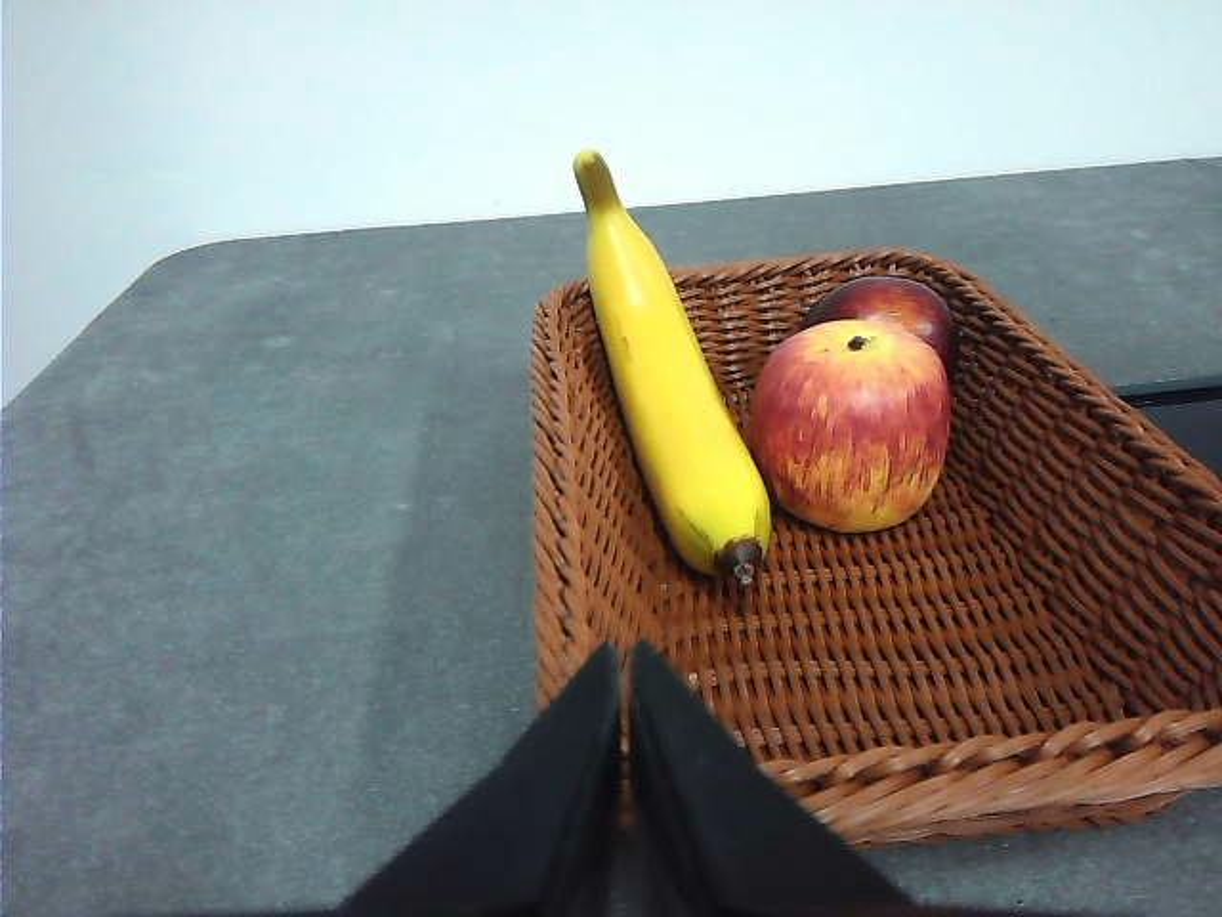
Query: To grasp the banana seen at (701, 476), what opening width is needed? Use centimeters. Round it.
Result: 4 cm
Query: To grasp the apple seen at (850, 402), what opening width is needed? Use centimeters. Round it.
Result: 7 cm
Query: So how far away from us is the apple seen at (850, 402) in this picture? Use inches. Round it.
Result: 11 in
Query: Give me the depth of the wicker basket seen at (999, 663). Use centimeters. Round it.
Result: 27 cm
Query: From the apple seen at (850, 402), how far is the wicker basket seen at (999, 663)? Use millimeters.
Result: 93 mm
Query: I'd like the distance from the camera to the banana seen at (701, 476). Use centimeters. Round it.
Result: 29 cm
